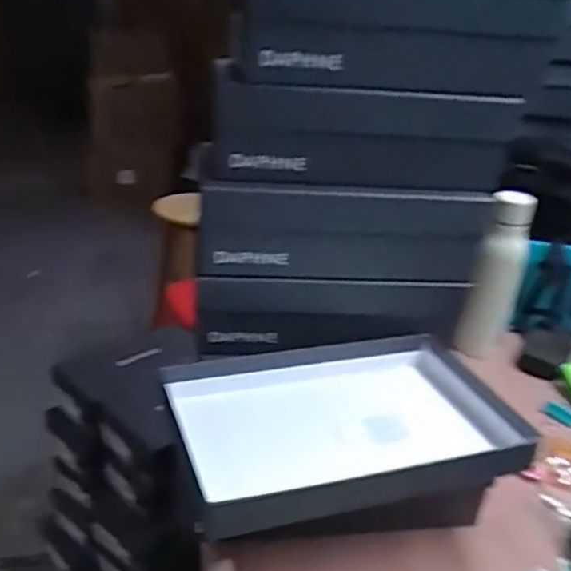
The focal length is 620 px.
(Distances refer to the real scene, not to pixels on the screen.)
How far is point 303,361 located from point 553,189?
21.63 inches

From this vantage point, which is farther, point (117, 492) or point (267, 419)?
point (117, 492)

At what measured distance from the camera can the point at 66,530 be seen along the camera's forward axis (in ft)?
4.049

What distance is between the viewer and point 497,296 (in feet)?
2.942

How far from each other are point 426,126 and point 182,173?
2042 mm

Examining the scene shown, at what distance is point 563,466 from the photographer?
69.4cm

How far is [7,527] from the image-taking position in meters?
1.293

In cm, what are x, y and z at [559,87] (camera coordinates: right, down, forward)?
(46.9, -33.8, 109.8)

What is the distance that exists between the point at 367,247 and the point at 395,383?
0.501 feet

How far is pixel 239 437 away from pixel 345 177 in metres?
0.301

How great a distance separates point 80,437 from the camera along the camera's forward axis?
1.119 metres

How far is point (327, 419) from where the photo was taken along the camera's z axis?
26.15 inches

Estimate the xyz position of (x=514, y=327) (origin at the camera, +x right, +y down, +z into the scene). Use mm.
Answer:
(366, 68, 1006)

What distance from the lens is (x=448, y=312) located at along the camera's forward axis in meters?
0.705

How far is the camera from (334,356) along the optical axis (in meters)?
0.660

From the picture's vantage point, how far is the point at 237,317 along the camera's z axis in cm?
67.9

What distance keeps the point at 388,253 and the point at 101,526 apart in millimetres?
809

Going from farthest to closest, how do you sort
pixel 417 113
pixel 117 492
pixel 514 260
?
pixel 117 492 > pixel 514 260 > pixel 417 113

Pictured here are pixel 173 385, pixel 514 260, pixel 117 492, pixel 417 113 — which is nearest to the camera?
pixel 173 385

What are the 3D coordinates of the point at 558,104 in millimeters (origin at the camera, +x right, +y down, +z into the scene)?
(477, -316, 1121)

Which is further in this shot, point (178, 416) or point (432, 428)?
point (432, 428)

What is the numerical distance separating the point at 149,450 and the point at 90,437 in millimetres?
159

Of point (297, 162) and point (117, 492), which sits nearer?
point (297, 162)
